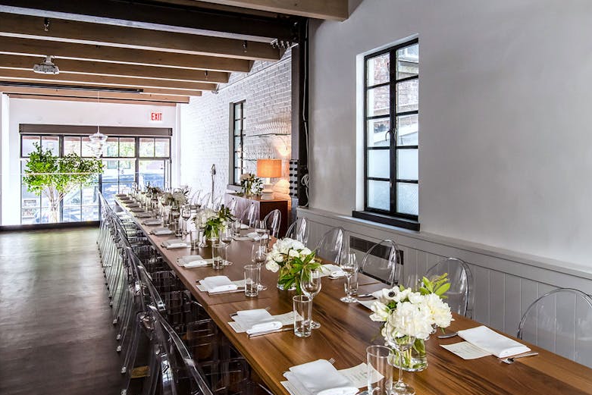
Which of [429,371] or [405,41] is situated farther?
[405,41]

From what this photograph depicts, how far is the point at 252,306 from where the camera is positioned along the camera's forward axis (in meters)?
2.36

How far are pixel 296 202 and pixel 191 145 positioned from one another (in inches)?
226

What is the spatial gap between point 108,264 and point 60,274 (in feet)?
2.04

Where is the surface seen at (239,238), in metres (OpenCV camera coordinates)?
(-0.52, 0.36, 4.22)

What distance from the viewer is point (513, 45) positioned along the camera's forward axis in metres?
3.04

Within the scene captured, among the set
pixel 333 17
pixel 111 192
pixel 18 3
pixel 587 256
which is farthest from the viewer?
pixel 111 192

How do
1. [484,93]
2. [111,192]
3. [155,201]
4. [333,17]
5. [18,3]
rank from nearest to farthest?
[484,93] → [18,3] → [333,17] → [155,201] → [111,192]

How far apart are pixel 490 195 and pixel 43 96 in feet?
33.1

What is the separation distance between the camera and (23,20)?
4.65m

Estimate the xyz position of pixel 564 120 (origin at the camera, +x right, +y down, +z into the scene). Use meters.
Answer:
(1.58, -0.46, 2.78)

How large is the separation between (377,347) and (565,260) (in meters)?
1.90

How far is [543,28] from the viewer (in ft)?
9.33

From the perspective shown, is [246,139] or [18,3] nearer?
[18,3]

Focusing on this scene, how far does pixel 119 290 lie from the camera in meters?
5.26

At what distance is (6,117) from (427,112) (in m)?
9.51

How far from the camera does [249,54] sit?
5.98 meters

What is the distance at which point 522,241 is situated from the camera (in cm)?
310

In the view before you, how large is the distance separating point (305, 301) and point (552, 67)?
2.12 m

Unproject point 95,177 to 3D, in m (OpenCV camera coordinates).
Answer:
(-4.85, -0.50, 10.80)

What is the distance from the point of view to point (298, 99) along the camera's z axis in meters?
5.54

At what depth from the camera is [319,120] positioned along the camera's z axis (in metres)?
5.33

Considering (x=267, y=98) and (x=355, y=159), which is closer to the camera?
(x=355, y=159)
